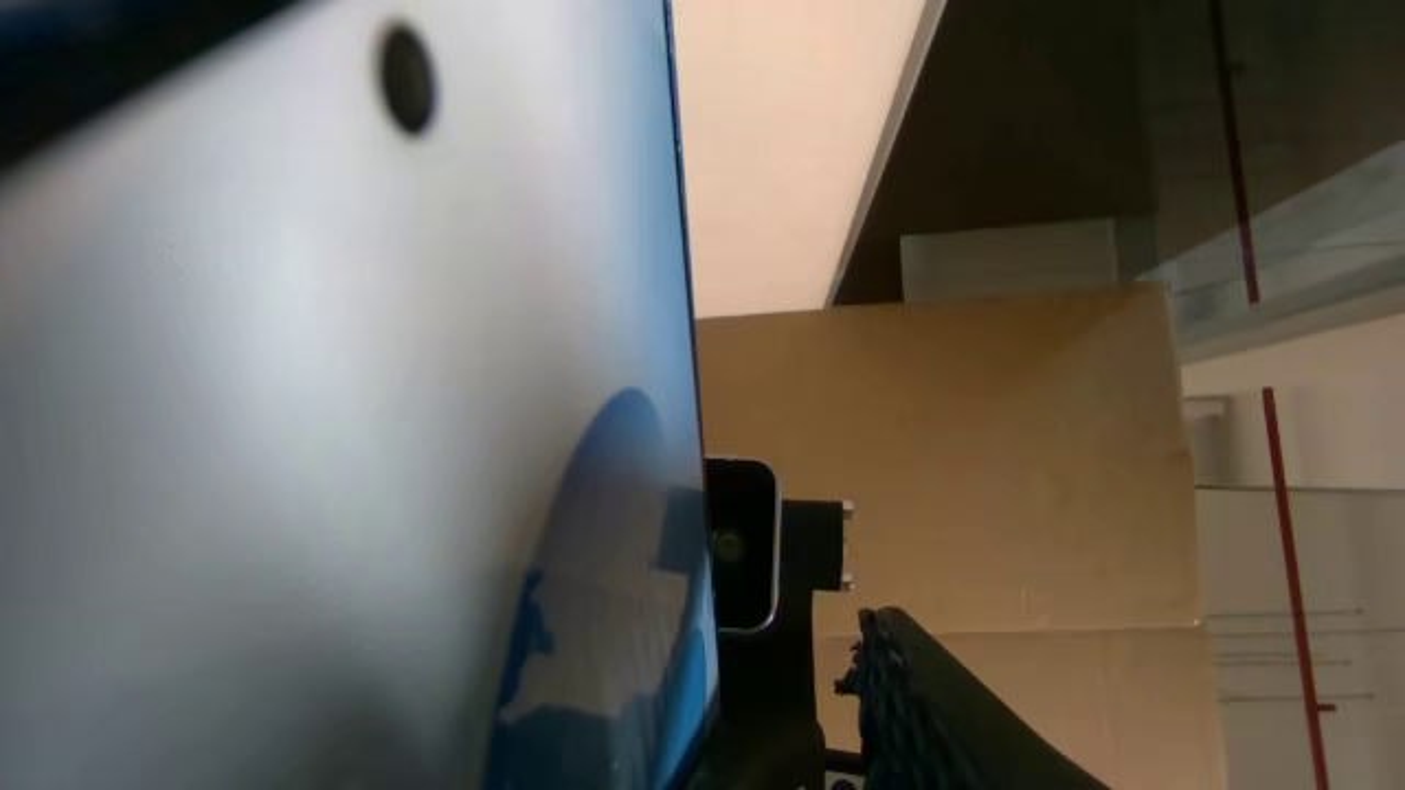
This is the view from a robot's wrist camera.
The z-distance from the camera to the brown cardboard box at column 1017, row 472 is 84 cm.
